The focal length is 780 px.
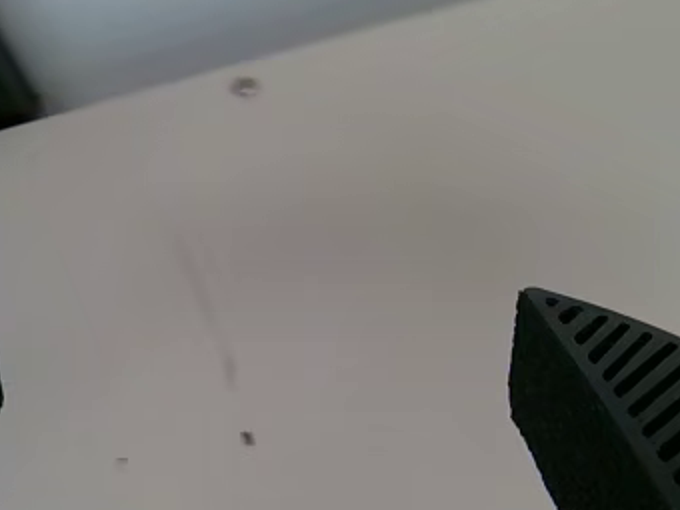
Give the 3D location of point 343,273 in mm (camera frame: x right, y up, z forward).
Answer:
(1, -9, 385)

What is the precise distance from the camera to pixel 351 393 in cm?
35.2

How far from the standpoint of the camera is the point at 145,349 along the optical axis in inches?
14.64

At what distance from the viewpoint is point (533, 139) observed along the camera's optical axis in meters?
0.416

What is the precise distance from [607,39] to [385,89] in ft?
0.415

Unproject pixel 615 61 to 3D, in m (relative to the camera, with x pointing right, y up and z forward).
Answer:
(0.149, 0.105, 0.438)

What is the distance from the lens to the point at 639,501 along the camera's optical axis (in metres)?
0.086

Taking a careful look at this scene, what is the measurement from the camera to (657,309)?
14.24 inches

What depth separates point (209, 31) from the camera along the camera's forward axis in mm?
496

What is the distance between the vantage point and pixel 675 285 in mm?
368

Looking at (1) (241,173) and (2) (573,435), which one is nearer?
(2) (573,435)

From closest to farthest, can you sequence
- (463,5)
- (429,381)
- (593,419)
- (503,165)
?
(593,419), (429,381), (503,165), (463,5)

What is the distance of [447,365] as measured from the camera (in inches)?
14.00

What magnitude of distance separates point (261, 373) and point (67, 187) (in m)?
0.160

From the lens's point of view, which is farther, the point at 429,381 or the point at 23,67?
the point at 23,67

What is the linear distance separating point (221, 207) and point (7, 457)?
16.2 cm

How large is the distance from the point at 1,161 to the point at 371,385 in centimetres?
25.2

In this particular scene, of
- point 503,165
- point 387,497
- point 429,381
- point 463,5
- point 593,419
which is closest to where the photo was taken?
point 593,419

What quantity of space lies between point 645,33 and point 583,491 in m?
0.402

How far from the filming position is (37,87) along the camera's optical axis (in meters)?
0.488

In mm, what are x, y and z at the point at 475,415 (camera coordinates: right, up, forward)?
(59, -71, 342)

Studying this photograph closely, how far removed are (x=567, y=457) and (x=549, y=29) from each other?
390 millimetres

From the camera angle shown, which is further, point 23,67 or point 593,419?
point 23,67
